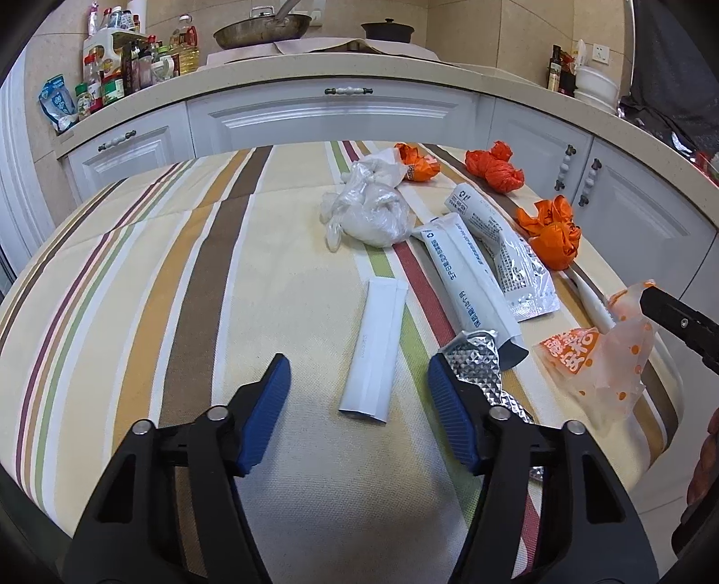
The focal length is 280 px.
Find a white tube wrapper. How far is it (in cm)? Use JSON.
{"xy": [368, 388], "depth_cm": 11.6}
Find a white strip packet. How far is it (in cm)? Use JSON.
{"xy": [522, 276], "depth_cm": 15.3}
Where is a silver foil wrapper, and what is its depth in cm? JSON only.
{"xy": [470, 353], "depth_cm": 11.0}
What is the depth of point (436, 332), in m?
0.14
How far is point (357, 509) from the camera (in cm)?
8.0
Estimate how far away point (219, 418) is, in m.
0.07
